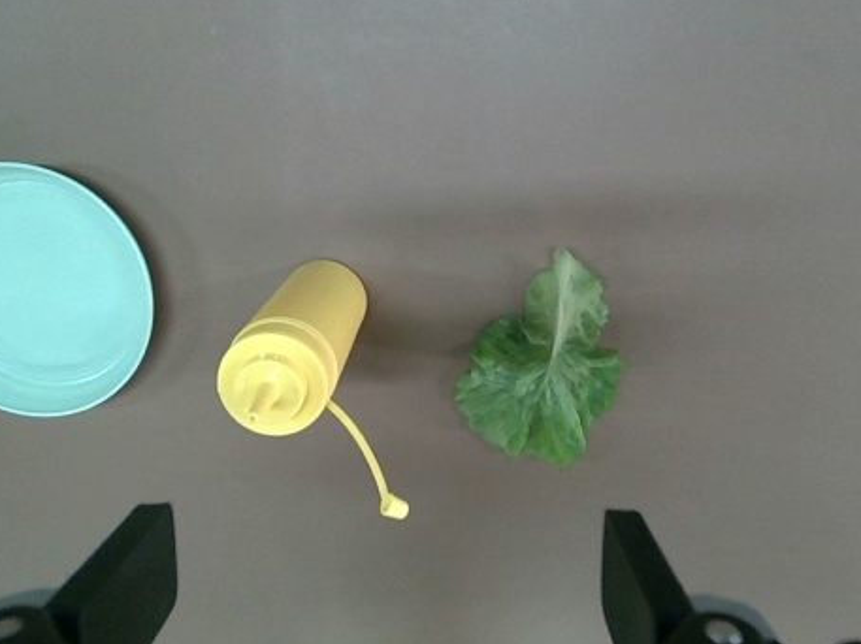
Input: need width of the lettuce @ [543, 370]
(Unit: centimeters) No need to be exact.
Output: Looks like 11cm.
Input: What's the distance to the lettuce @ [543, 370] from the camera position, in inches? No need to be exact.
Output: Looks like 21in.
